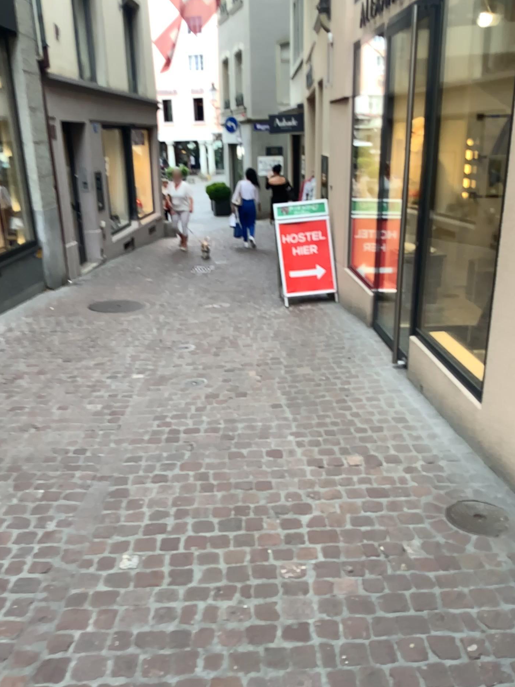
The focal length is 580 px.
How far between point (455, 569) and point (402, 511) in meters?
0.43

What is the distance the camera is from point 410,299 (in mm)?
4496

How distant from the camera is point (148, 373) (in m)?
4.63

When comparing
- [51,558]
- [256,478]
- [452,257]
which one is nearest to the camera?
[51,558]

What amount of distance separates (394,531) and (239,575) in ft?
2.31

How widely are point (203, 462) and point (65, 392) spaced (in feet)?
5.09

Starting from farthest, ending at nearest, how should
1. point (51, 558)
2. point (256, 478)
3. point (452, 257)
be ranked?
1. point (452, 257)
2. point (256, 478)
3. point (51, 558)

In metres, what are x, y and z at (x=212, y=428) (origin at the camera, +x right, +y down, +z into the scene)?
(-0.28, 0.53, 3.61)

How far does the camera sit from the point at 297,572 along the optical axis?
2.27 metres

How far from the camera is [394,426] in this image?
354 centimetres

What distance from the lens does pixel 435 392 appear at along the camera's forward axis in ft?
12.2

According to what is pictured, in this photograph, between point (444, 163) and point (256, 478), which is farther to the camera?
point (444, 163)

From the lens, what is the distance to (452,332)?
12.3ft

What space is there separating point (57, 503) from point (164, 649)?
1.14 m

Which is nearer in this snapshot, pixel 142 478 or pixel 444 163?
pixel 142 478

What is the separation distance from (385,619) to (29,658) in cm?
120

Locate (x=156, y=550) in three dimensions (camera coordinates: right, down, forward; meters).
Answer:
(-0.42, 0.87, 2.46)

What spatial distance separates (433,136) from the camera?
398 cm

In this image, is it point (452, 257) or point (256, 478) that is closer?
point (256, 478)

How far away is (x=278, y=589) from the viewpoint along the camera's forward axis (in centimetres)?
219

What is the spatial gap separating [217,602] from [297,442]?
1.36 m

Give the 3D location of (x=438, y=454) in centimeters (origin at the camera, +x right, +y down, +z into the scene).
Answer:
(98, 60, 319)

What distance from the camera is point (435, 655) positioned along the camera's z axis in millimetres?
1873
